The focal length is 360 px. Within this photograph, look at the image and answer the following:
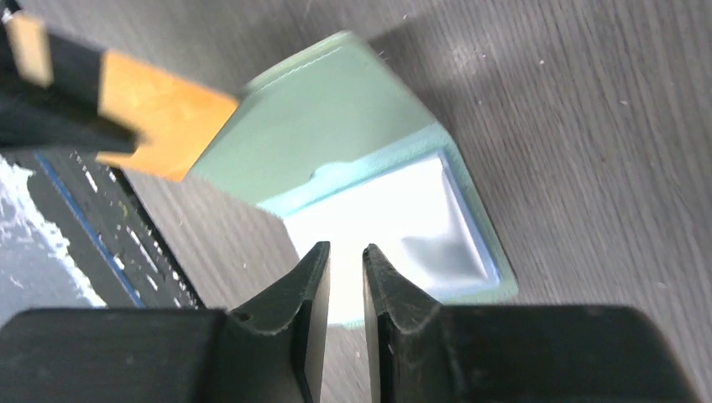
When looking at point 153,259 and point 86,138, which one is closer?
point 86,138

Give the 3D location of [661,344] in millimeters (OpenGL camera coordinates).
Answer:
(28, -12, -32)

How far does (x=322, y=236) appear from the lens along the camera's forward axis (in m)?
0.191

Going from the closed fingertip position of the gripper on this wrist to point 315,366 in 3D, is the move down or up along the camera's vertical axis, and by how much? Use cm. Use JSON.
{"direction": "down", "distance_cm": 2.3}

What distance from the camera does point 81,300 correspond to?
0.327 metres

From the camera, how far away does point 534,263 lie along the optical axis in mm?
167

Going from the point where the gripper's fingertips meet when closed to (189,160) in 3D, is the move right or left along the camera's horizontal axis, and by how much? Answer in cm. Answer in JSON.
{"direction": "left", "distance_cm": 6.4}

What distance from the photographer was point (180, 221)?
243mm

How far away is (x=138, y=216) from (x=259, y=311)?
22.3cm

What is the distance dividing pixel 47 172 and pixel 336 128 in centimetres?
25.9

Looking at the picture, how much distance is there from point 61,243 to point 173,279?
4.58 inches

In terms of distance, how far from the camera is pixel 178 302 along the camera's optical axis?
0.921ft

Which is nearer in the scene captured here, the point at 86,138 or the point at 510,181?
the point at 86,138

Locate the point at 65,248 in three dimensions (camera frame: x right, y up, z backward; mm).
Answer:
(-240, -36, -302)

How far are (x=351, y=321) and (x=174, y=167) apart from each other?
12.8 cm

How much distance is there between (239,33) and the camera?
0.175 metres

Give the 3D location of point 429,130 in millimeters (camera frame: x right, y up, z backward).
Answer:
(32, 31, -151)

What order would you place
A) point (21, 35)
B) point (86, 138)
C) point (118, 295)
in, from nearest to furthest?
1. point (21, 35)
2. point (86, 138)
3. point (118, 295)

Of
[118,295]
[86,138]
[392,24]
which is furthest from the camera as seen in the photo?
[118,295]

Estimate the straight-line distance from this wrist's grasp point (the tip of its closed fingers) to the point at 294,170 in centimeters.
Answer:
4.2

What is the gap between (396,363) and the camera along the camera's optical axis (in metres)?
0.051

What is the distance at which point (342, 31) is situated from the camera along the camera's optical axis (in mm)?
158

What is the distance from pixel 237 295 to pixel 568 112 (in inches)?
8.69

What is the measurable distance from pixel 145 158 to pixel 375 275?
0.106 metres

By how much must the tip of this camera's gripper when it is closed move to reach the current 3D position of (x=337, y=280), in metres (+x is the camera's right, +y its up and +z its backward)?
(-0.004, -0.022, -0.045)

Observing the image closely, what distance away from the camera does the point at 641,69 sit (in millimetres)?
126

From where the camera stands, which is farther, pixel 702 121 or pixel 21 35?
pixel 702 121
